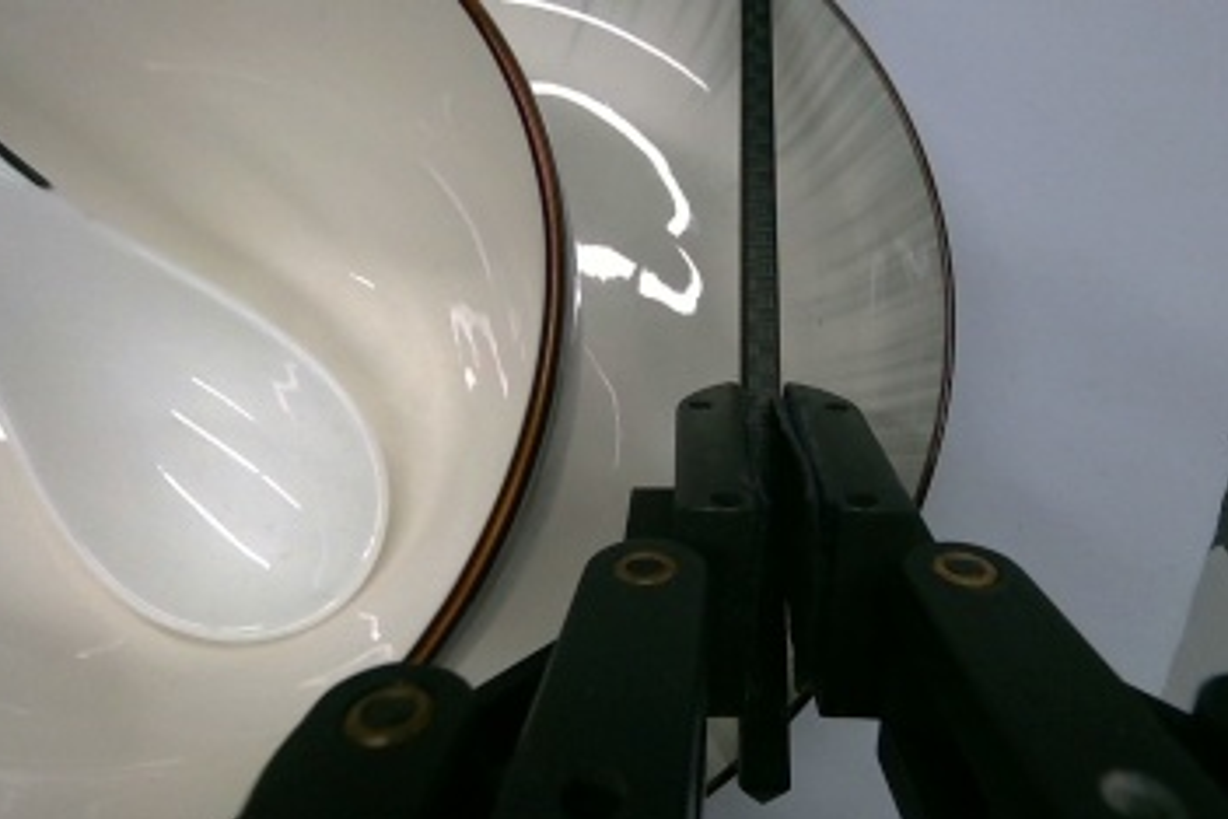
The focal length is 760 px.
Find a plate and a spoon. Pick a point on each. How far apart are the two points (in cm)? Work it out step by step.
Plate: pixel (865, 264), depth: about 13.4 cm
Spoon: pixel (169, 474), depth: about 11.0 cm
Offset in the image plane: about 11.2 cm
Depth offset = 13.4 - 11.0 = 2.4 cm
Total distance = sqrt(offset in the image plane^2 + depth offset^2) = sqrt(11.2^2 + 2.4^2) = 11.5 cm
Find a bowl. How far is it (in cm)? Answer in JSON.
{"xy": [274, 229], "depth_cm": 12.3}
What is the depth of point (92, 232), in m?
0.101
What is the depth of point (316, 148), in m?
0.116
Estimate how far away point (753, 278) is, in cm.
10.9
